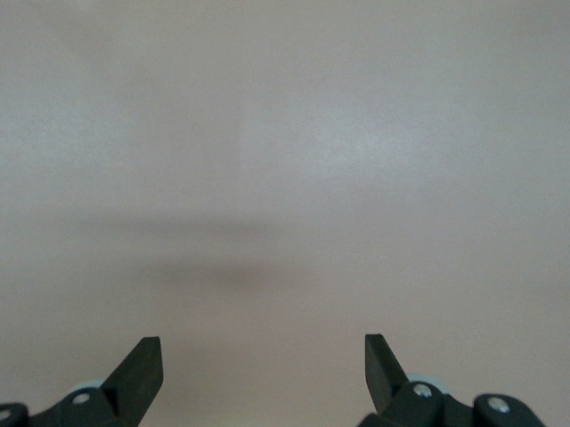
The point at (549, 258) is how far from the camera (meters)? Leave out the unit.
0.587
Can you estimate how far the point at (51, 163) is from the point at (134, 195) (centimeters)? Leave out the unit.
15.9
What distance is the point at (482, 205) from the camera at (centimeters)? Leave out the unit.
58.2
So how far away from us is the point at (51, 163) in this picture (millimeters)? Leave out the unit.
601
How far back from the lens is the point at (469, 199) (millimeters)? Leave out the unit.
582
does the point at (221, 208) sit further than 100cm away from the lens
no
